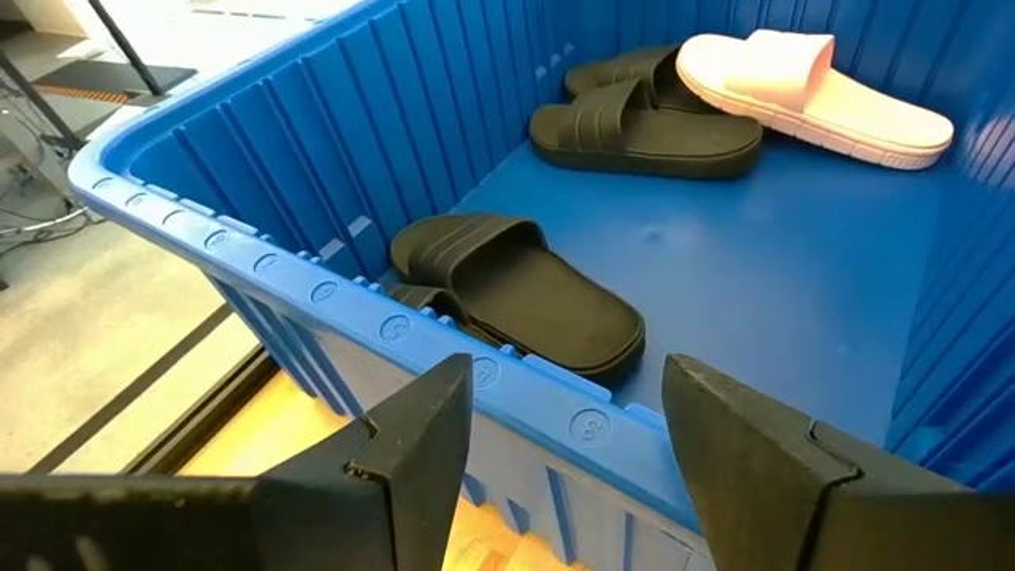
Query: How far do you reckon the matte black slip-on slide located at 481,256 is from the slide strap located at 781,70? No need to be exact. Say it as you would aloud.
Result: twelve inches
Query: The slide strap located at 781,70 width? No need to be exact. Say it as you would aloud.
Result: three inches
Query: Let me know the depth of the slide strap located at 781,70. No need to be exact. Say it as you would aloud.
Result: eighteen inches
